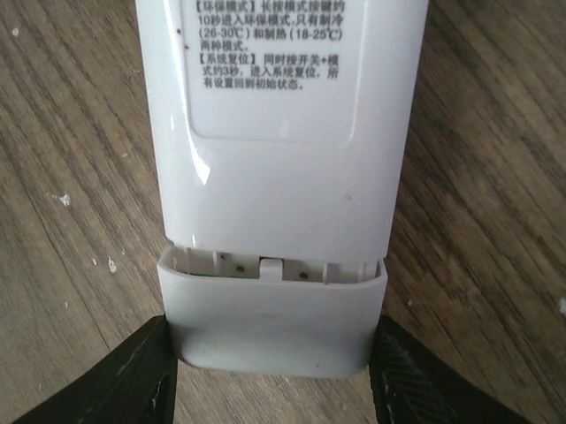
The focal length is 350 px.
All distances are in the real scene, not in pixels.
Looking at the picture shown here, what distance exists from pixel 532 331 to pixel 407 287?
3.2 cm

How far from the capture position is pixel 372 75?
0.061 metres

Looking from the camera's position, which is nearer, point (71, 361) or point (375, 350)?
point (375, 350)

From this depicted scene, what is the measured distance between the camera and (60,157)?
13.3 cm

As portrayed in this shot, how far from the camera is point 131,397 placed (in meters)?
0.067

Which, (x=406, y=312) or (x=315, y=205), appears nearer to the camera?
(x=315, y=205)

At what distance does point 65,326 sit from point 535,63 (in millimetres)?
181

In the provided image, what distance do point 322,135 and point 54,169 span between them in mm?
119

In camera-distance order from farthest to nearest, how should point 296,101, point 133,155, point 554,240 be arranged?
point 133,155
point 554,240
point 296,101

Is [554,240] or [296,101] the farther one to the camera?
[554,240]

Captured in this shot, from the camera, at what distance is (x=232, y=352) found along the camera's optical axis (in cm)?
8.7

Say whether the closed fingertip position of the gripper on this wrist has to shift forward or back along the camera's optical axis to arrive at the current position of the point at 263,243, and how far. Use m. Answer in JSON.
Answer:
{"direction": "back", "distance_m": 0.020}

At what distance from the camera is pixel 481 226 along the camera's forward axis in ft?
0.294

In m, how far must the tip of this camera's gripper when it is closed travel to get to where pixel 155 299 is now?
0.056

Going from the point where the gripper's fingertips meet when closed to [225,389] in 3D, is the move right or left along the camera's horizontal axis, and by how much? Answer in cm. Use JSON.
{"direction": "left", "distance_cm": 2.1}

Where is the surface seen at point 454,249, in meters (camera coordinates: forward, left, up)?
(0.092, -0.046, -0.010)

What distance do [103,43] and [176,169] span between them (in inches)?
3.23

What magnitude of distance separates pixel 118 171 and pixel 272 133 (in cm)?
8.2

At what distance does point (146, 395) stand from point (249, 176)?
5.4cm

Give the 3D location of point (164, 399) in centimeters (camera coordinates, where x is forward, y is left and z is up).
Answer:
(8.4, 2.9, -4.6)

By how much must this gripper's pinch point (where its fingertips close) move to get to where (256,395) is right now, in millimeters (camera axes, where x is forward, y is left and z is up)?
(20, 10, -27)

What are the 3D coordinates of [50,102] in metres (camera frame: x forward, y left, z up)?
(0.132, 0.089, 0.042)

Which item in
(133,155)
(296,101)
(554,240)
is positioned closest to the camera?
(296,101)

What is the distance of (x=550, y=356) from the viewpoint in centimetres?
8.7

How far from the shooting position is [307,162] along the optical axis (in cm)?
6.8

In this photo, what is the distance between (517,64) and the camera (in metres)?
0.084

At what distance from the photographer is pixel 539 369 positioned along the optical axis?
88 millimetres
